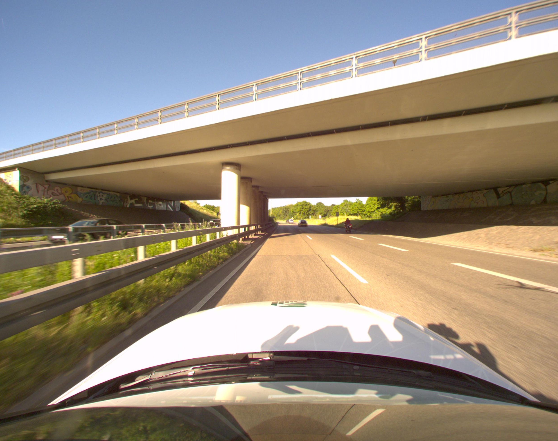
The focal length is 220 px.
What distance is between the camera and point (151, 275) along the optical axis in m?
4.09

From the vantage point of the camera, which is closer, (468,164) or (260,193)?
(468,164)

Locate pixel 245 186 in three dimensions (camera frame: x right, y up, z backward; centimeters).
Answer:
(-301, 314, -2019)

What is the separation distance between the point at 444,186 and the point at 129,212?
44.2 metres

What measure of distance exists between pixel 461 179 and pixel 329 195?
674 inches

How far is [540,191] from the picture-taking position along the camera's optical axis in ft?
57.5

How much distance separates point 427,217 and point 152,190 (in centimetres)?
3936

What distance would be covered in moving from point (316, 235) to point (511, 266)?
49.2 ft

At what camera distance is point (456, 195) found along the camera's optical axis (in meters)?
26.5

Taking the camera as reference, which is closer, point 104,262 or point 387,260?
point 104,262

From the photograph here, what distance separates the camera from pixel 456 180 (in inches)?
751

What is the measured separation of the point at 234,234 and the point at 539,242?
636 inches

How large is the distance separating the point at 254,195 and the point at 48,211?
2078 cm

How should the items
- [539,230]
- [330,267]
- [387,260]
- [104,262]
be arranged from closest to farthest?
[104,262]
[330,267]
[387,260]
[539,230]

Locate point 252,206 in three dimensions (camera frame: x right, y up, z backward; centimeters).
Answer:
(-300, 160, -2541)

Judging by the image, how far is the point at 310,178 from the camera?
20.0 m

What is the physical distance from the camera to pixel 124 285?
3.41 meters

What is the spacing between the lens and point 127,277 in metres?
3.57

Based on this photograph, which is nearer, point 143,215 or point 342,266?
point 342,266

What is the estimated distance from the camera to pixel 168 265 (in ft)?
15.4

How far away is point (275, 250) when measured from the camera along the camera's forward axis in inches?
450

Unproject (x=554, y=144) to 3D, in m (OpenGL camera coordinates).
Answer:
(12.78, 3.48, -9.63)

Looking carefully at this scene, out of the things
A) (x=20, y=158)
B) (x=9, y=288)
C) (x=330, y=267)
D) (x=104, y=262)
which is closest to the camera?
(x=9, y=288)
